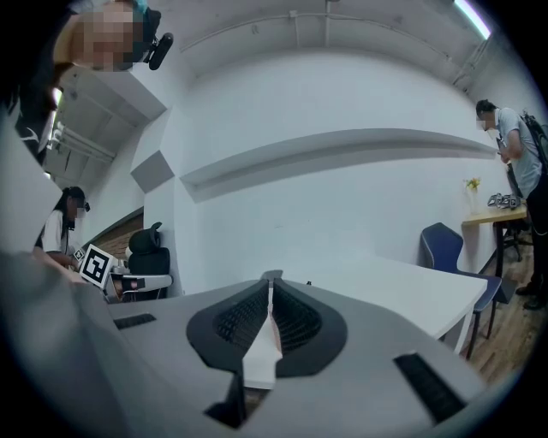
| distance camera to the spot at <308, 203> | 76 centimetres. |
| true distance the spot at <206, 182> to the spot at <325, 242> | 94 centimetres. |
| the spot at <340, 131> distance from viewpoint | 63 centimetres. |
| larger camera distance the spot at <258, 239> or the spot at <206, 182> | The spot at <206, 182>. |
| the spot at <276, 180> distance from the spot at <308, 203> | 25 centimetres. |
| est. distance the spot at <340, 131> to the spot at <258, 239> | 82 centimetres. |
